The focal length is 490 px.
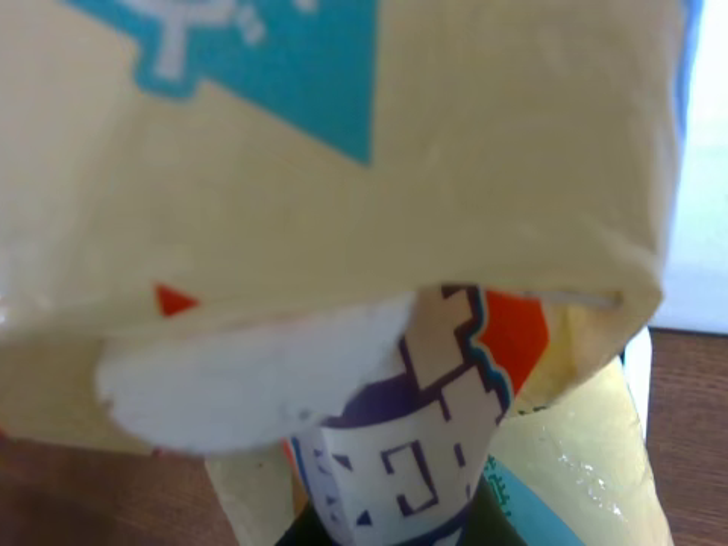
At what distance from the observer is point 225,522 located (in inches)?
10.03

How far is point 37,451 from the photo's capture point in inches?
12.97

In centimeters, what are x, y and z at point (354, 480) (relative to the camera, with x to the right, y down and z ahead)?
(-0.1, 2.6, 6.1)

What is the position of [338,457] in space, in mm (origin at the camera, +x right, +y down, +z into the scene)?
(-3, 23, 61)

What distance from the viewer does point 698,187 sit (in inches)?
6.44

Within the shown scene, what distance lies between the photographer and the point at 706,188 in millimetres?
163

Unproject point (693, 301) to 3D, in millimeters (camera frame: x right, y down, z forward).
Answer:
(149, 13, 210)

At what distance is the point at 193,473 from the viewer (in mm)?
278

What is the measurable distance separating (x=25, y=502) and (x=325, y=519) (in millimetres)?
335

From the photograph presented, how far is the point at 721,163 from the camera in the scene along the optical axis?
0.501 feet

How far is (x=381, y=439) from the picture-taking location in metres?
0.06

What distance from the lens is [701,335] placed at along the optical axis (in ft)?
0.72

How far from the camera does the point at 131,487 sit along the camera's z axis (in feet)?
0.94
